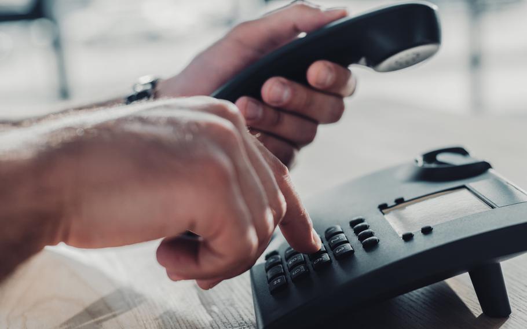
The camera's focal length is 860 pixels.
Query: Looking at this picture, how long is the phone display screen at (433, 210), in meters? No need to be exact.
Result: 0.07m.
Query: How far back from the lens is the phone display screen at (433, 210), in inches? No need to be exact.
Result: 24in.
